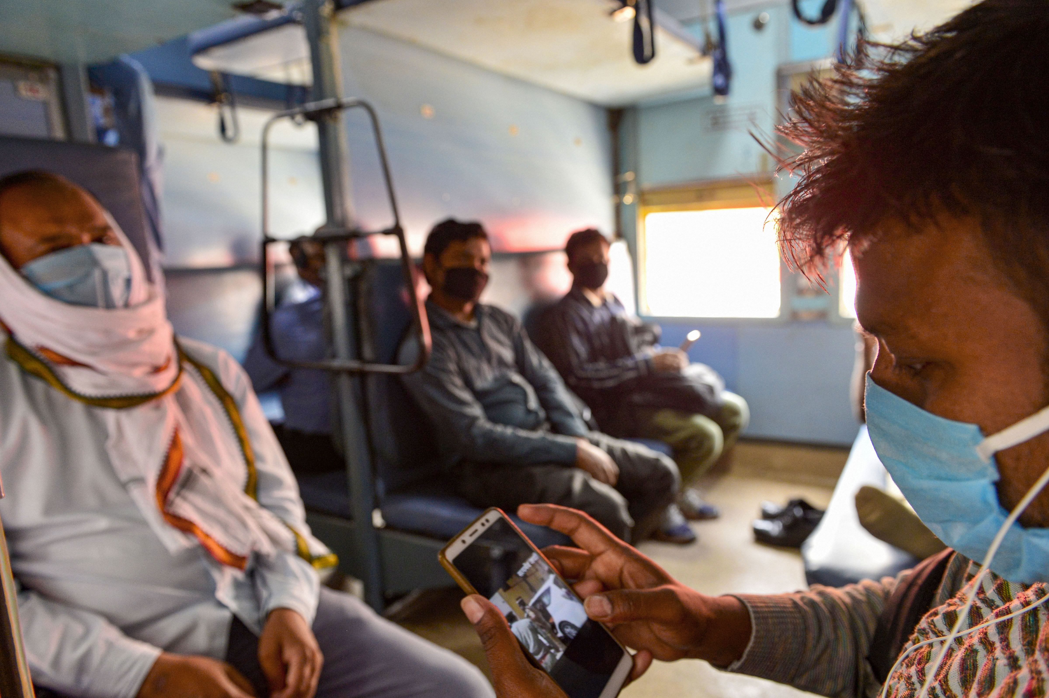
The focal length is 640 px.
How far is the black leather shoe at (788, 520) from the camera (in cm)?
266.6
